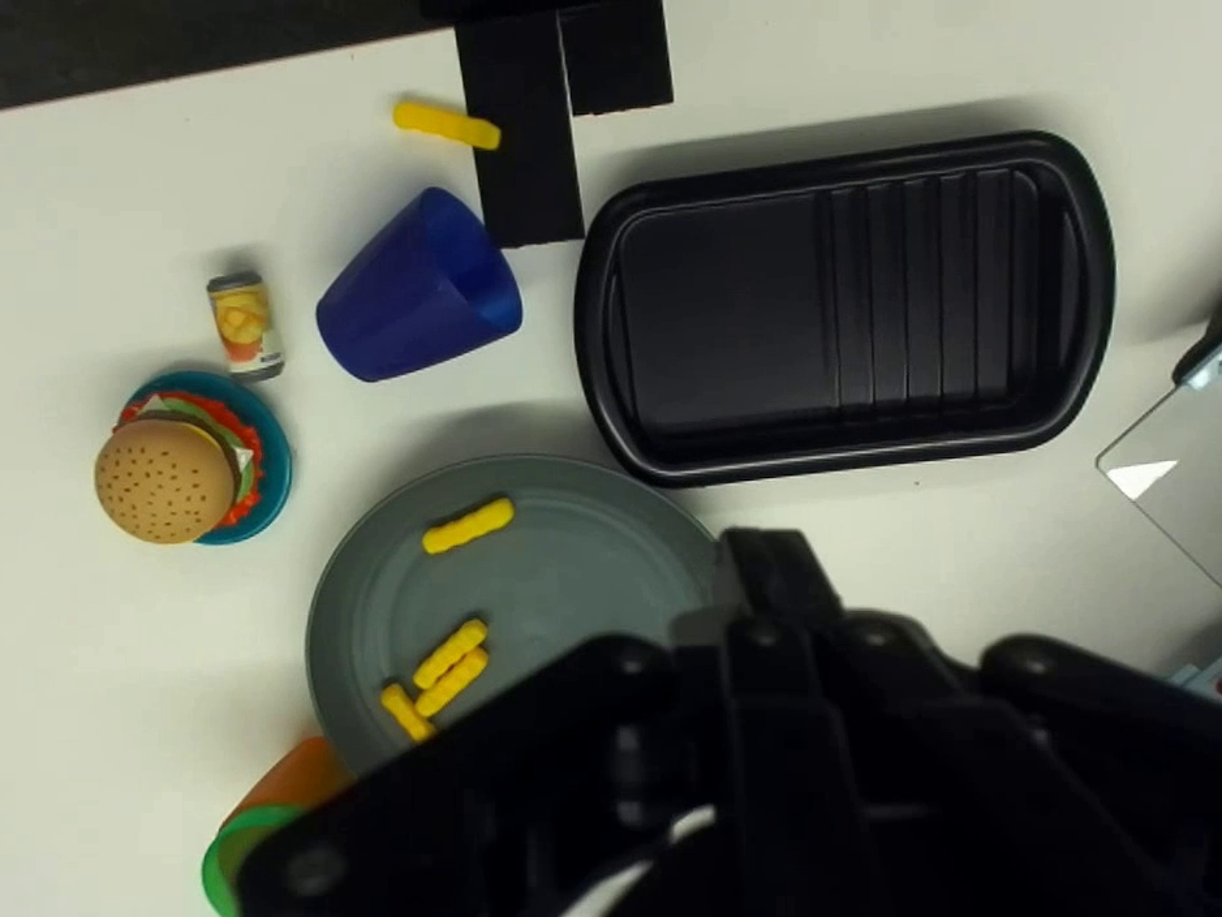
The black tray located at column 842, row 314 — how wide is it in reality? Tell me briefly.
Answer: Best guess: 0.153 metres.
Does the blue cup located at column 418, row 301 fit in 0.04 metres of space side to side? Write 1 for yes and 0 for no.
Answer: 0
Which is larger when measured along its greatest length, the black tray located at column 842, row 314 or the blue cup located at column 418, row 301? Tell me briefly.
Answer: That's the black tray.
